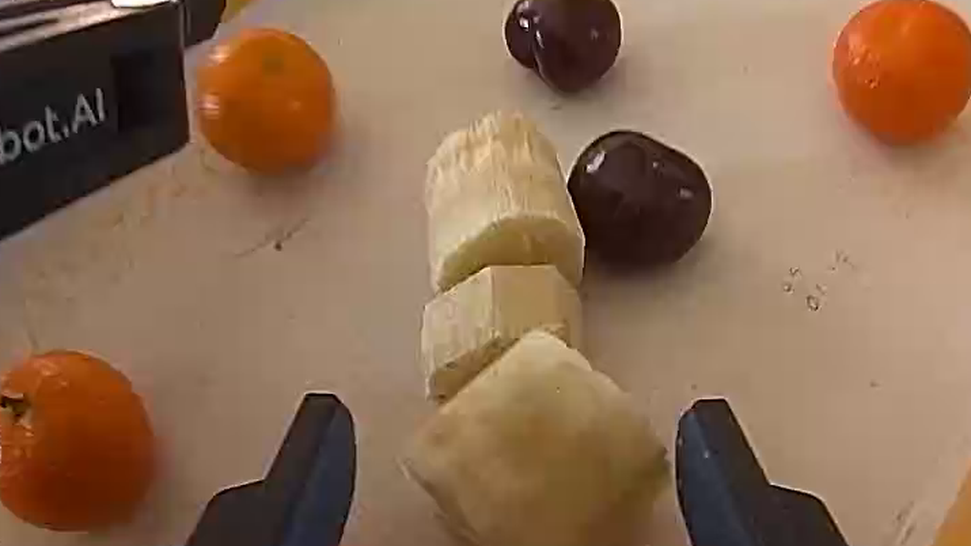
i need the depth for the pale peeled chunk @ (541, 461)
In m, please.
0.117 meters.

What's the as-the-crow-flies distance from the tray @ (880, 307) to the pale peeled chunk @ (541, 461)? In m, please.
0.084 meters.

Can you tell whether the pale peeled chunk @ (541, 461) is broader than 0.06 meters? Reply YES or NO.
NO.

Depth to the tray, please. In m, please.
0.158 meters.

